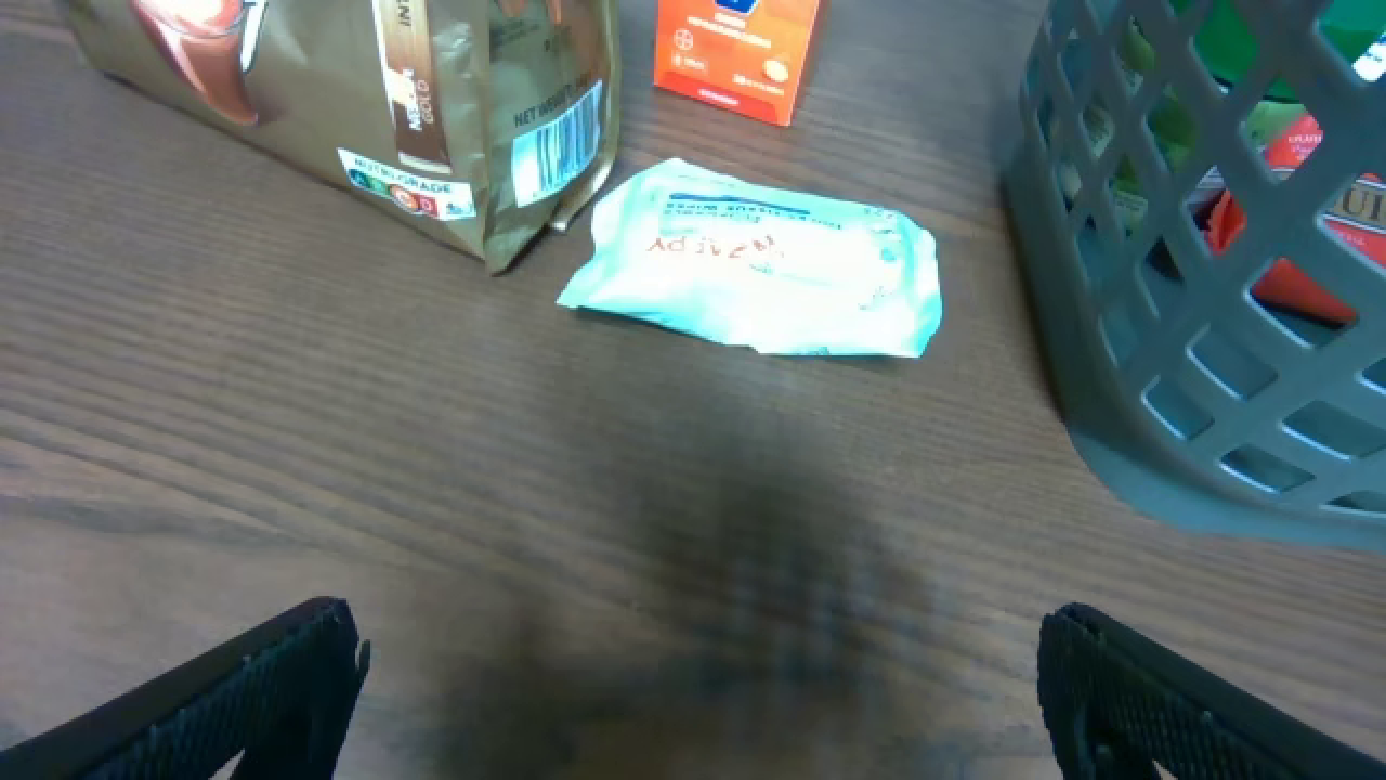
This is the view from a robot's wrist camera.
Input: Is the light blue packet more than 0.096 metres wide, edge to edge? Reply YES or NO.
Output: NO
